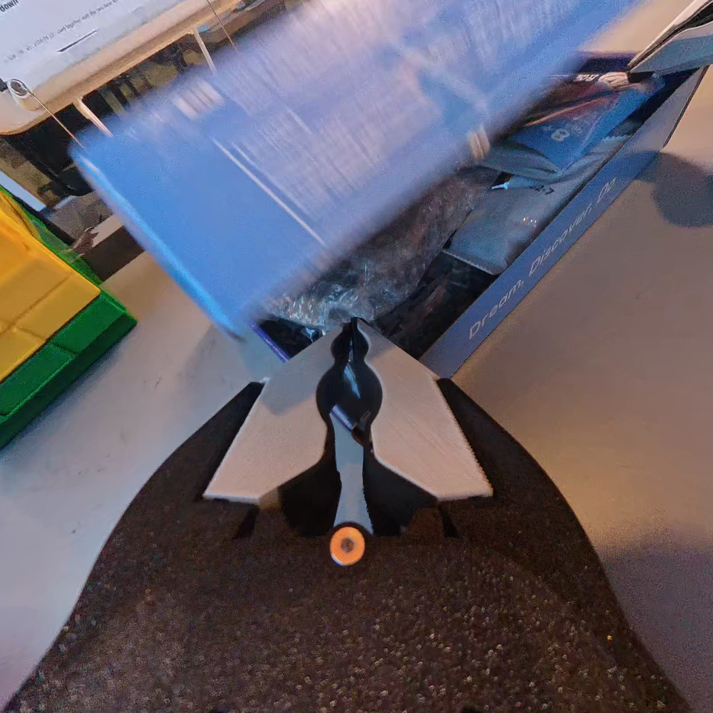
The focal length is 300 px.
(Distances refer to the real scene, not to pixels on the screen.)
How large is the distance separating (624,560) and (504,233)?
6.80 inches

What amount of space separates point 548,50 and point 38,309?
1.192 feet

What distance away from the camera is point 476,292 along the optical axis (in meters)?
0.17

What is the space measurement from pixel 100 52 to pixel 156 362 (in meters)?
0.28

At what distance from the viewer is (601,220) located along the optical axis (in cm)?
22.0

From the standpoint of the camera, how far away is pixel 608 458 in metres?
0.15

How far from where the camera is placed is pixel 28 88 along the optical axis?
0.27 m

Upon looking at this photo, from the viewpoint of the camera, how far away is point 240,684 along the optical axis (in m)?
0.04

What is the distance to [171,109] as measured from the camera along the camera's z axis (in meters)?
0.07

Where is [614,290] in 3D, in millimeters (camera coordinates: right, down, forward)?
(166, -42, 192)

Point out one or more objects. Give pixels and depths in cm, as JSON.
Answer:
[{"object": "blurred blue lid", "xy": [250, 173], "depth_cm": 6.6}]

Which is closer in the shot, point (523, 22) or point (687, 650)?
point (523, 22)

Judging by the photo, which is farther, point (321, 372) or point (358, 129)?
point (321, 372)

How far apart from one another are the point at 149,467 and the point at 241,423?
0.686 ft

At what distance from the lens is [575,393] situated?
0.17 meters

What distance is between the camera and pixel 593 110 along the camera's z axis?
0.626 ft

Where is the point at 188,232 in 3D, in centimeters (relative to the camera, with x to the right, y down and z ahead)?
(-3.7, -2.7, 6.5)

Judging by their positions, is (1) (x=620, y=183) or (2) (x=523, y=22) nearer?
(2) (x=523, y=22)
